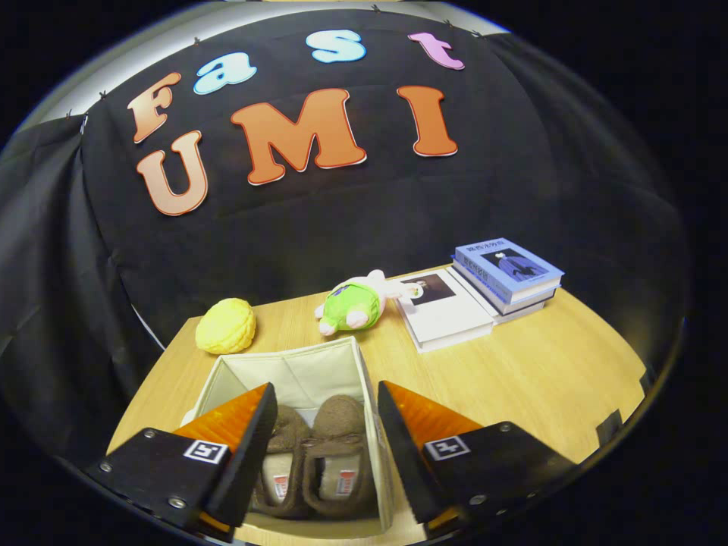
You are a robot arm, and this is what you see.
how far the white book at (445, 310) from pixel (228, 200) Approx. 0.701 m
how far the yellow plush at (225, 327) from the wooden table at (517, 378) Approx. 0.626 m
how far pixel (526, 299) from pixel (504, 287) Approx. 0.066 m
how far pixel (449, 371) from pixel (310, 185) Approx. 0.650 m
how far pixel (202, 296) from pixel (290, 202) Approx. 0.531 m
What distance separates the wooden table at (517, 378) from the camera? Approx. 0.333 m
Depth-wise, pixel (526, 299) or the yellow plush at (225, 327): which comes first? Pixel (526, 299)
